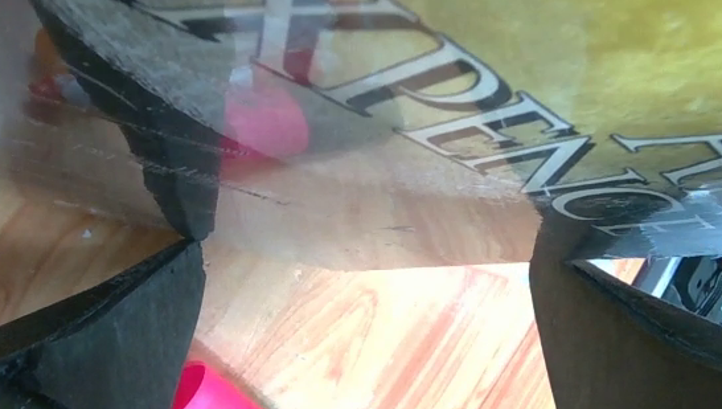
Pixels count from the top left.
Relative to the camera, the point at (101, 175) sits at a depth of 4.2 inches.
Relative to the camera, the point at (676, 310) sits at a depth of 3.9 inches.
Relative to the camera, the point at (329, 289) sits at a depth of 7.3 inches.
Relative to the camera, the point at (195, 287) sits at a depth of 5.6 inches.
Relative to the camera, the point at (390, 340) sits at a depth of 8.3 inches.
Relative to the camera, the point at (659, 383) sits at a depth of 3.3 inches.
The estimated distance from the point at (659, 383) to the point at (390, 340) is 5.2 inches.
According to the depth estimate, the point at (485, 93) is 2.4 inches from the camera.
